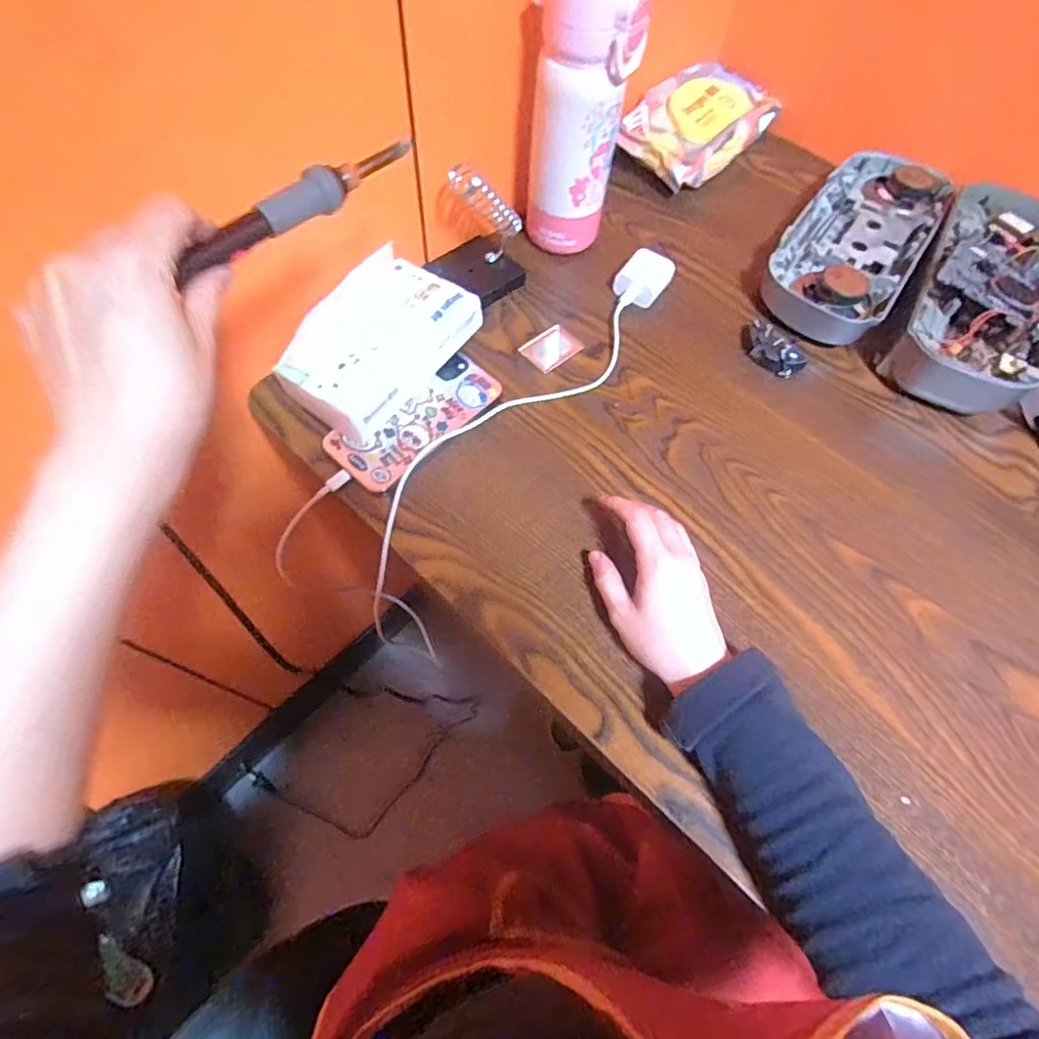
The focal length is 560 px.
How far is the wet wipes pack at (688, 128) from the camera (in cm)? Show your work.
Endpoints: (657, 178), (752, 82)
Physical size ≈ 15.2 cm
Size in pixels = √((752 - 657)² + (178 - 82)²) = 135 px
Depth = focal length · physical size / size in pixels = 560 · 15.2 / 135 = 63.1 cm
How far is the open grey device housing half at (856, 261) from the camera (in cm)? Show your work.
Endpoints: (905, 159), (798, 336)
Physical size ≈ 21.0 cm
Size in pixels = √((905 - 798)² + (336 - 159)²) = 207 px
Depth = focal length · physical size / size in pixels = 560 · 21.0 / 207 = 56.8 cm
